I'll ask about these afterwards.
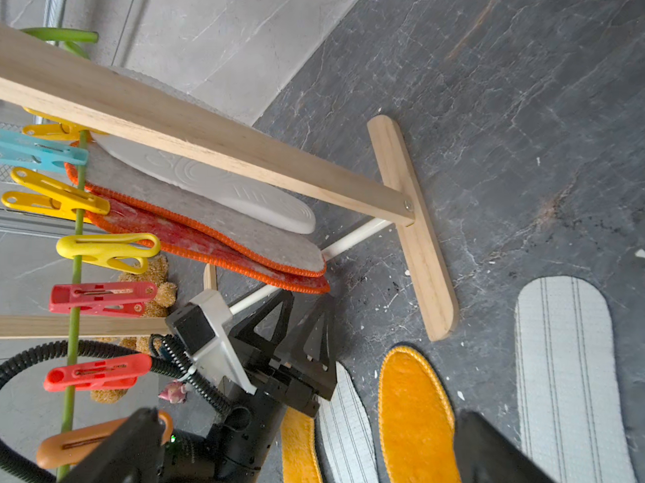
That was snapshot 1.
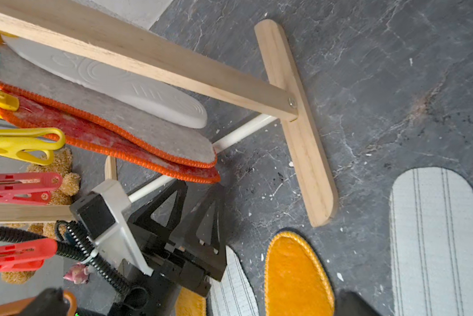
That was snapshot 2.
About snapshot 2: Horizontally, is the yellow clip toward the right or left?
Left
